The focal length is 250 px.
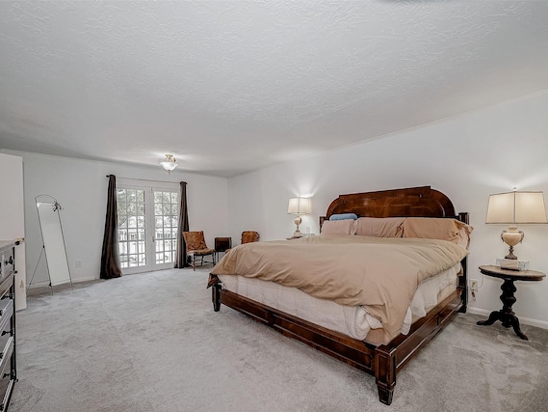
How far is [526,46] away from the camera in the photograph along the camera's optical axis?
1.97m

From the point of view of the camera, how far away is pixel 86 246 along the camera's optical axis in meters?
5.04

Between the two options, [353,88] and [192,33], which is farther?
[353,88]

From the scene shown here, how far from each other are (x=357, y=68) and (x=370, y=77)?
21cm

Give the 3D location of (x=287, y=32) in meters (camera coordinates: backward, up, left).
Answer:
(-1.73, 1.18, -0.09)

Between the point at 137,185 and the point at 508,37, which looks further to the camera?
the point at 137,185

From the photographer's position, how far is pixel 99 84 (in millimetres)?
2303

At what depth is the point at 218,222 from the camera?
715 centimetres

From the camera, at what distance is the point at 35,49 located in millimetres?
1824

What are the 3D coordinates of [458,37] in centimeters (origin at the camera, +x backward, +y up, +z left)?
(-183, 119, -130)

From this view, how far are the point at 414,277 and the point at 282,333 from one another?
1.27 m

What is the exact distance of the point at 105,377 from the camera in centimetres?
189

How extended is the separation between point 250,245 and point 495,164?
118 inches

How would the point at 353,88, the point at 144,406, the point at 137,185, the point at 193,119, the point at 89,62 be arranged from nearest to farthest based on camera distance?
the point at 144,406 < the point at 89,62 < the point at 353,88 < the point at 193,119 < the point at 137,185

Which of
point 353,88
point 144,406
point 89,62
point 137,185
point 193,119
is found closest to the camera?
point 144,406

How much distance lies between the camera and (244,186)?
266 inches

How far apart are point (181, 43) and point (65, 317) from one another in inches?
132

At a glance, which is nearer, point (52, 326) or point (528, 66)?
point (528, 66)

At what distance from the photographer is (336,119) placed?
3.28 metres

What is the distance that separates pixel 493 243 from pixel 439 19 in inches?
103

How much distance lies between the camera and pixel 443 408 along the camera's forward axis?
5.18 feet

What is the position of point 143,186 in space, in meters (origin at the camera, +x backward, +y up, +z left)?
(-5.82, 0.45, 3.03)

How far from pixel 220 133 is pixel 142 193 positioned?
3.21 metres
